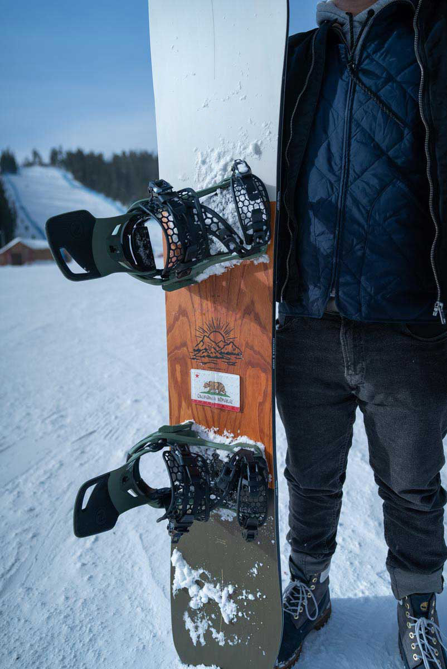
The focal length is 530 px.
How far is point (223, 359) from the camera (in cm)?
136.3
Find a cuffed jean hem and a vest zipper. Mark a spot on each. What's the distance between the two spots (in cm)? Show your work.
Cuffed jean hem: at (307, 565), depth ≈ 136.6 cm
Vest zipper: at (345, 165), depth ≈ 110.9 cm
Offset across the image ≈ 95.1 cm
Depth offset = 136.6 − 110.9 = 25.7 cm
Distance = √(offset across the image² + depth offset²) = √(95.1² + 25.7²) = 98.5 cm
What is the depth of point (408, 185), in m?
1.077
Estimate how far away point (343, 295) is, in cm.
114.3
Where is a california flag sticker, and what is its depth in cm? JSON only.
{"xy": [215, 389], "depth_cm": 137.8}
